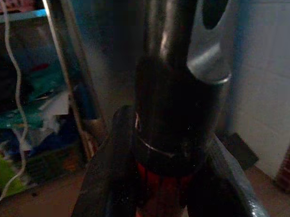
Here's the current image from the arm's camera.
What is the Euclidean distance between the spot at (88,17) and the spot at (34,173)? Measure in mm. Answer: around 773mm
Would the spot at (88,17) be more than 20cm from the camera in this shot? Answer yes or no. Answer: yes
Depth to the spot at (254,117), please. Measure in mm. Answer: around 862mm
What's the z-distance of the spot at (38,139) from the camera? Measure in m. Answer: around 0.876m
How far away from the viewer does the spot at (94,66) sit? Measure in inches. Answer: around 22.3in
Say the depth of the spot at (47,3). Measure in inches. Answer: around 24.9in
